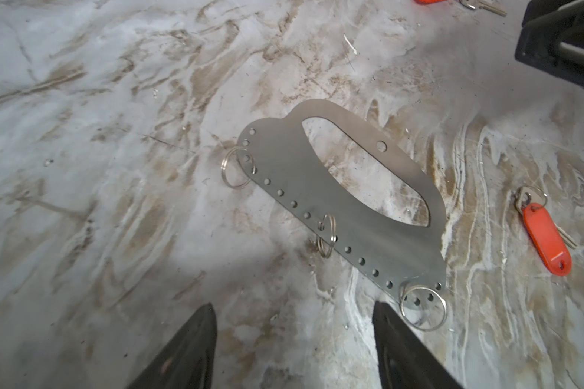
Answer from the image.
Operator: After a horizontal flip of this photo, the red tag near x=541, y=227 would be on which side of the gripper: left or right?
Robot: Left.
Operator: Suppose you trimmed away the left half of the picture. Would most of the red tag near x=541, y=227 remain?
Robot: Yes.
